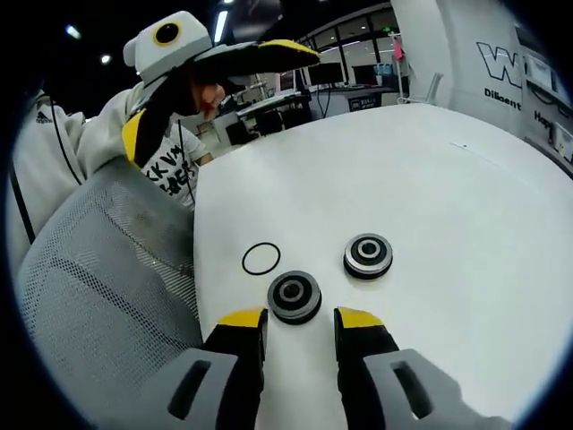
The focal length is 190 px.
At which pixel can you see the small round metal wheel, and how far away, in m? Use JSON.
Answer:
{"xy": [295, 296], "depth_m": 0.135}

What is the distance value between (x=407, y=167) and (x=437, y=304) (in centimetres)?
23.1

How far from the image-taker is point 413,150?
30.9cm

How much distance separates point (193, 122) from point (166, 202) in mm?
5505

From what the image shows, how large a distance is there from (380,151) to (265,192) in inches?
9.29

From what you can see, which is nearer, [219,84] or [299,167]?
[219,84]

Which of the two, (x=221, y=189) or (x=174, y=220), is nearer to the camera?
(x=174, y=220)

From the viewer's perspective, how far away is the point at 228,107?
316.6 centimetres

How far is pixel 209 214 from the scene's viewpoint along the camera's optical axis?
296mm

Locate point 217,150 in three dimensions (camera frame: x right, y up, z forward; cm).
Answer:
(-161.4, 144.5, 352.9)

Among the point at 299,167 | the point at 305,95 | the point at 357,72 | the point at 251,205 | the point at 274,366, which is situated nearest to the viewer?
the point at 274,366

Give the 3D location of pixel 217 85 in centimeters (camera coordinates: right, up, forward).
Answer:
(-8.2, 14.3, 15.1)

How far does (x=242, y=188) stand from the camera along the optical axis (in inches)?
13.19

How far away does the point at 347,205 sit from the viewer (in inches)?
9.05

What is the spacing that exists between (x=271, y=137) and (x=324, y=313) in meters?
0.563

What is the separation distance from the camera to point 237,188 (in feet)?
1.122

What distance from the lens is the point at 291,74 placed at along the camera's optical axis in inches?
23.85

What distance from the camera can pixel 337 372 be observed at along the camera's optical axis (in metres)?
0.099
